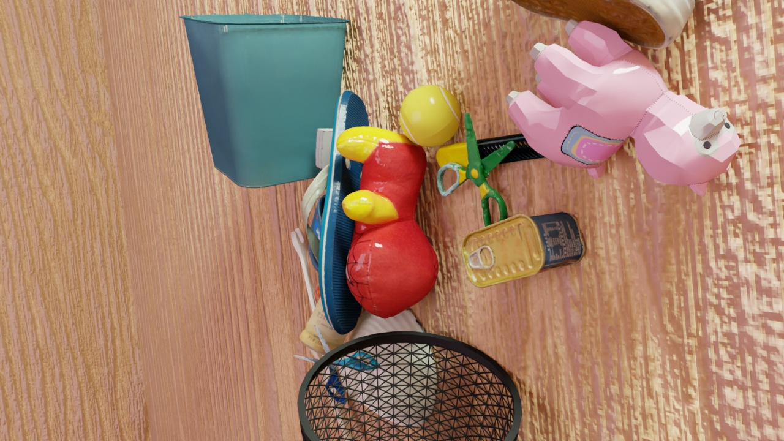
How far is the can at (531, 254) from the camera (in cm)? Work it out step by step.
Edge pixels: (464, 262), (579, 229)
Physical size parallel to the image plane: about 11.1 cm
Size in pixels = sqrt((579 - 464)^2 + (262 - 229)^2) = 120 px
Focal length: about 560 px
Distance from the camera = focal length * physical size / size in pixels = 560 * 11.1 / 120 = 51.8 cm
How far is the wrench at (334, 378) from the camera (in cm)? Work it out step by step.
Edge pixels: (291, 232), (332, 396)
Physical size parallel to the image plane: about 26.6 cm
Size in pixels = sqrt((332 - 291)^2 + (396 - 232)^2) = 169 px
Distance from the camera = focal length * physical size / size in pixels = 560 * 26.6 / 169 = 88.1 cm
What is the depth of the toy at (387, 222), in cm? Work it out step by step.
Edge pixels: (380, 128), (394, 315)
Physical size parallel to the image plane: about 21.4 cm
Size in pixels = sqrt((394 - 380)^2 + (315 - 128)^2) = 188 px
Distance from the camera = focal length * physical size / size in pixels = 560 * 21.4 / 188 = 63.7 cm
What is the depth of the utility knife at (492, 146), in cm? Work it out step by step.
Edge pixels: (436, 159), (529, 146)
Physical size parallel to the image plane: about 9.3 cm
Size in pixels = sqrt((529 - 436)^2 + (159 - 146)^2) = 94 px
Distance from the camera = focal length * physical size / size in pixels = 560 * 9.3 / 94 = 55.4 cm
